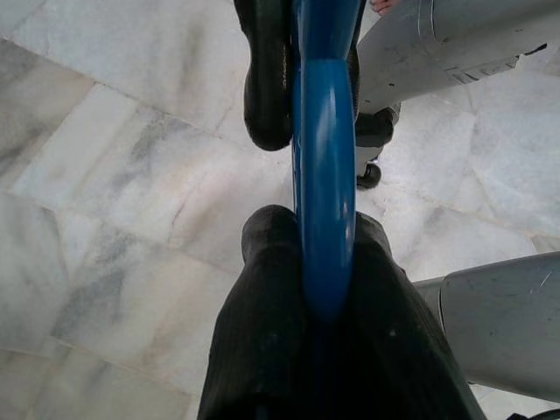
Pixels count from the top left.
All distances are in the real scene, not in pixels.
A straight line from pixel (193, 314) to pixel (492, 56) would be 70.7 centimeters long.
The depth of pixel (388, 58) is 30.6 centimeters.
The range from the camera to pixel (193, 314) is 77.5 centimeters.
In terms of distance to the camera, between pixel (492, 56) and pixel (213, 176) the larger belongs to pixel (213, 176).
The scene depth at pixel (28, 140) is 80.8 centimeters.
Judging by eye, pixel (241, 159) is 80.0 centimeters from the camera.
